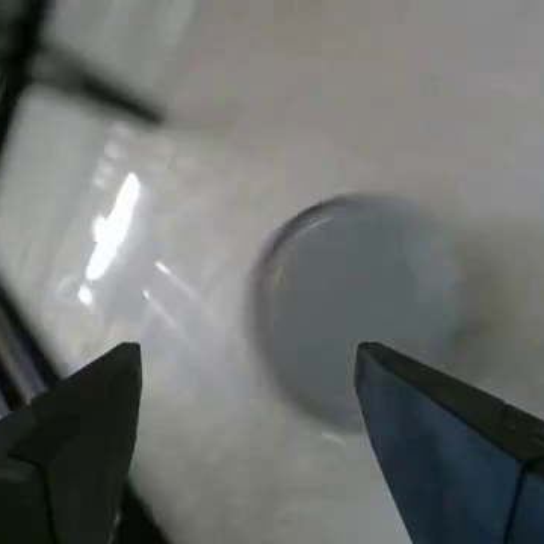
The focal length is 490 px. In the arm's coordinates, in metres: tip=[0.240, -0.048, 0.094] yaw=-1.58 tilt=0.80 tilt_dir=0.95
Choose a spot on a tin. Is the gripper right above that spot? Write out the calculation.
Tin: at (360, 316)
Spot straight below the gripper: (418, 341)
Gap right in the image ≈ -0.024 m
Gap up in the image ≈ 0.011 m
Image right, in the arm's axes = (cos(yaw), sin(yaw)) = (cos(-1.58), sin(-1.58)) = (-0.009, -1.000)
Image up, in the arm's axes = (-sin(yaw), cos(yaw)) = (1.000, -0.009)
Move = gap right × image right + gap up × image up = -0.024 × (-0.009, -1.000) + 0.011 × (1.000, -0.009) = (0.011, 0.024) m
Target = tip + move = (0.240, -0.048) + (0.011, 0.024) = (0.251, -0.024) m
Length of the move = √(0.011² + 0.024²) = 0.026 m
Lined up (within 0.02 m)? 0.026 ≥ 0.02, so no
